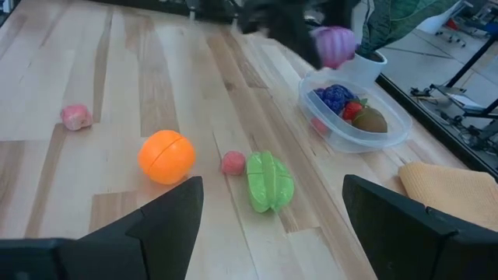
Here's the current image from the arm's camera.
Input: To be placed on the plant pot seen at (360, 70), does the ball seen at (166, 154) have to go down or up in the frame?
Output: up
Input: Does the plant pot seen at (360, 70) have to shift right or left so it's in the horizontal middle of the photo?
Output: left
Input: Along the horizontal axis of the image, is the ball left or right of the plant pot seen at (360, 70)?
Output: left
